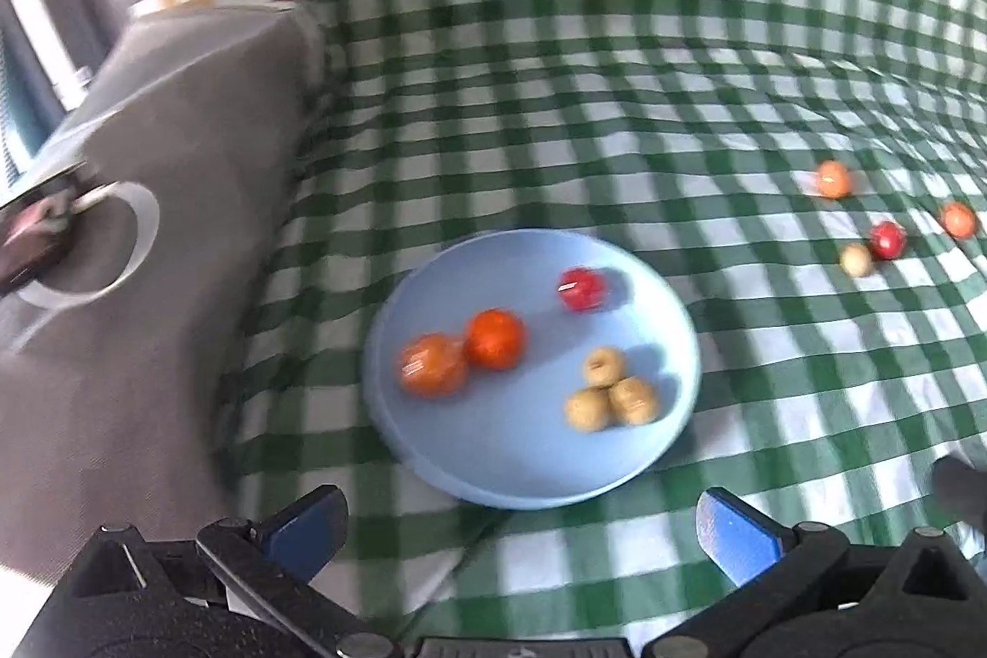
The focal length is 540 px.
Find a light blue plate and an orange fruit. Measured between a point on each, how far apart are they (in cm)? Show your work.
Light blue plate: pixel (527, 465), depth ≈ 30.0 cm
Orange fruit: pixel (832, 178), depth ≈ 41.6 cm
Difference across the image ≈ 36.2 cm
Depth difference = 41.6 - 30.0 = 11.6 cm
Straight-line distance = √(difference across the image² + depth difference²) = √(36.2² + 11.6²) = 38.0 cm
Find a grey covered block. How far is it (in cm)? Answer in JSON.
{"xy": [211, 169], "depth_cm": 30.5}
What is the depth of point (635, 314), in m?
0.349
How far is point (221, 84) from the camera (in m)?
0.320
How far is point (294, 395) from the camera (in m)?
0.327
